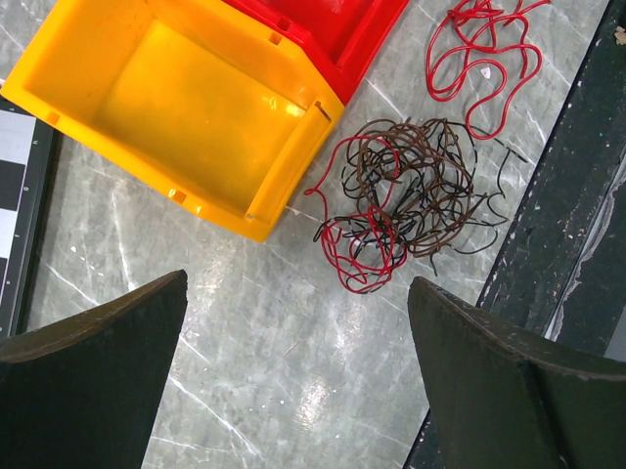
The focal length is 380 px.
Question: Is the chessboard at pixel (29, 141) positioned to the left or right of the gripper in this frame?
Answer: Left

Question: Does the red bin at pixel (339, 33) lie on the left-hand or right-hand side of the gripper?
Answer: Right

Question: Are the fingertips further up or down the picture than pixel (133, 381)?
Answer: Up

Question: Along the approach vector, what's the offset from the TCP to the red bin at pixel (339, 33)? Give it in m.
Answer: 0.245 m

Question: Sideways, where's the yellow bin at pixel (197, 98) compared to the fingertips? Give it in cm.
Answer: Left 8.9 cm

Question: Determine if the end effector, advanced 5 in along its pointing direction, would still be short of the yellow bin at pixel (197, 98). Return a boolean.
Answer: True

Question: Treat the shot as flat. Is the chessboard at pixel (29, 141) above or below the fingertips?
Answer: Above

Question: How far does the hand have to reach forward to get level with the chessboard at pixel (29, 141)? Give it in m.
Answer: 0.150 m

